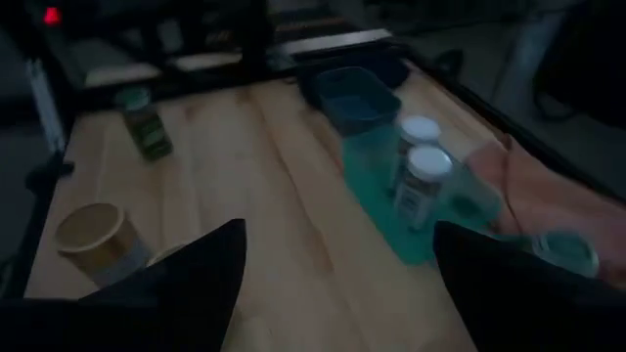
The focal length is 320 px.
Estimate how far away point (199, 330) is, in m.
0.072
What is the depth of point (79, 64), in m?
0.741
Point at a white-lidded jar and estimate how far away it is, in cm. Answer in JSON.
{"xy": [428, 161], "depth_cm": 34.2}
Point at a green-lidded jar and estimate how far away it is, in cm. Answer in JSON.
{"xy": [133, 99], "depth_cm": 44.2}
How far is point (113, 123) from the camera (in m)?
0.581
